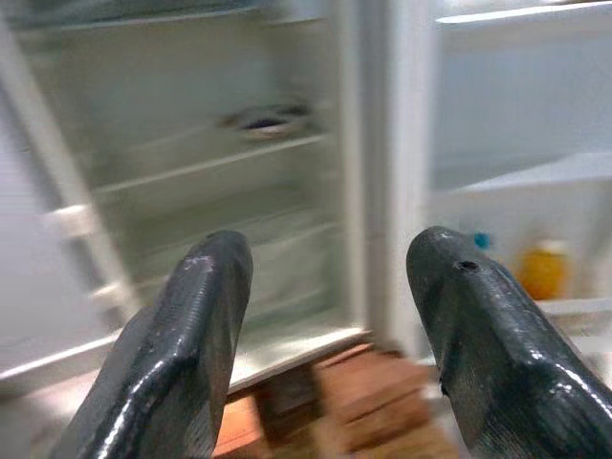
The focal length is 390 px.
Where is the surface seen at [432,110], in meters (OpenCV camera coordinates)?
(0.158, -0.151, 0.496)

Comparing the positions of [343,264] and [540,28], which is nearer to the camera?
[540,28]

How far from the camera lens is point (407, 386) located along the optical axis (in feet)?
2.60

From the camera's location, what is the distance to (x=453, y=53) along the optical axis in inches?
17.32

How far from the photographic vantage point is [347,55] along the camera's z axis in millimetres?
537

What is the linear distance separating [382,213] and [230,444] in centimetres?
49.0

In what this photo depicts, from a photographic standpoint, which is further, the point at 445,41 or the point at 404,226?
the point at 404,226

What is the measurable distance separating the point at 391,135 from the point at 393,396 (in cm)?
53.6

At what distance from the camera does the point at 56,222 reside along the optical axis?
477 mm

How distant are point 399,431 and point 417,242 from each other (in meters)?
0.90

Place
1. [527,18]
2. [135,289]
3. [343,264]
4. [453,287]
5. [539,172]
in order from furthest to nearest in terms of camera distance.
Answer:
1. [343,264]
2. [135,289]
3. [539,172]
4. [527,18]
5. [453,287]

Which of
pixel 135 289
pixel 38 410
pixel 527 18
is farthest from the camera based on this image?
pixel 38 410

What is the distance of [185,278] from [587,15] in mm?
526

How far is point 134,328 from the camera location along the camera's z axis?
0.209 feet

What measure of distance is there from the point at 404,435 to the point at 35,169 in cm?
85.6

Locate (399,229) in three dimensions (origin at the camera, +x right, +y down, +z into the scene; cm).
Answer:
(13.6, 0.2, 58.7)

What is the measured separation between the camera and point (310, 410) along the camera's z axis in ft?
2.99

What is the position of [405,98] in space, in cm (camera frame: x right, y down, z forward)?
(12.1, -16.2, 48.5)

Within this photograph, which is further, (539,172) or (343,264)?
(343,264)

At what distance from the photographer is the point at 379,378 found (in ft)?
2.56

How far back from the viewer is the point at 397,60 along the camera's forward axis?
483mm

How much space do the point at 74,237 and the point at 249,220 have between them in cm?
37.7

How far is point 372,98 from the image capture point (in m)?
0.54
